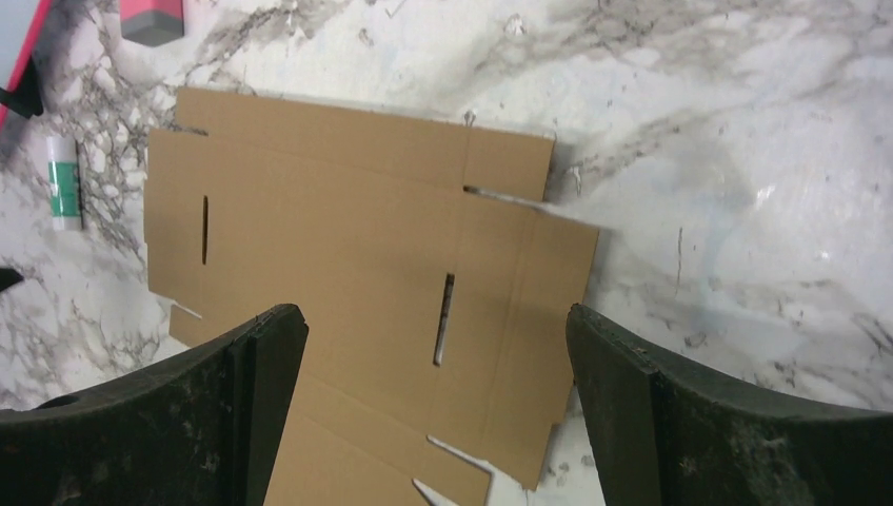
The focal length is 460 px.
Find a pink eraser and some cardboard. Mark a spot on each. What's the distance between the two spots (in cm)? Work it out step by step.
Pink eraser: pixel (140, 32), depth ≈ 31.2 cm
Cardboard: pixel (314, 213), depth ≈ 27.1 cm
Difference in the image plane ≈ 18.6 cm
Depth difference = 31.2 - 27.1 = 4.1 cm
Straight-line distance = √(difference in the image plane² + depth difference²) = √(18.6² + 4.1²) = 19.0 cm
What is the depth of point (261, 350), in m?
0.117
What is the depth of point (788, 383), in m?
0.165
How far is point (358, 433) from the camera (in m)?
0.268
